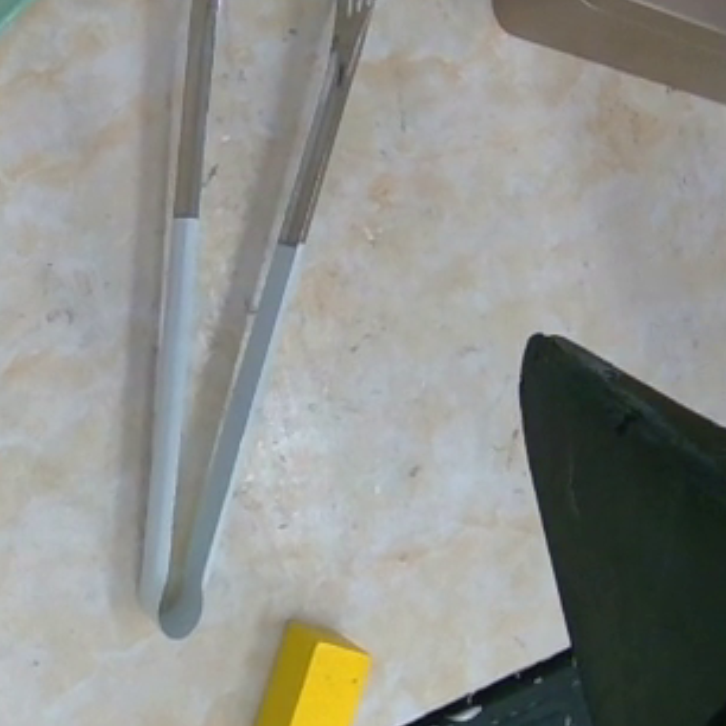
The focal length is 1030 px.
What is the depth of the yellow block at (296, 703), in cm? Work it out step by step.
True span ≈ 3.2 cm
Endpoints: (266, 694), (352, 722)
Span in the image = sqrt((352 - 266)^2 + (722 - 694)^2) = 90 px
Distance = focal length * true span / span in the image = 1030 * 3.2 / 90 = 36.6 cm
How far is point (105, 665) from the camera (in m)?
0.364
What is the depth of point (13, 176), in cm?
35.9
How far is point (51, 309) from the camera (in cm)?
36.2
